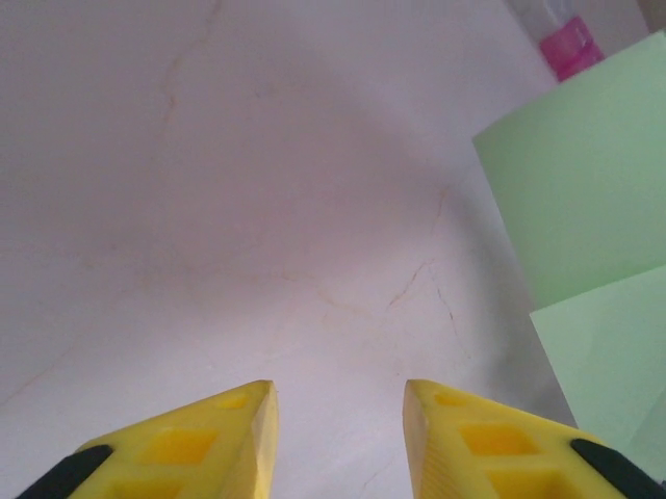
Query: Compute the displacement from the fingertips to the paper at [583, 208] in the end-effector frame. Use cm. A rough figure will do.
Result: 12 cm right, 0 cm up and 12 cm forward in the gripper frame.
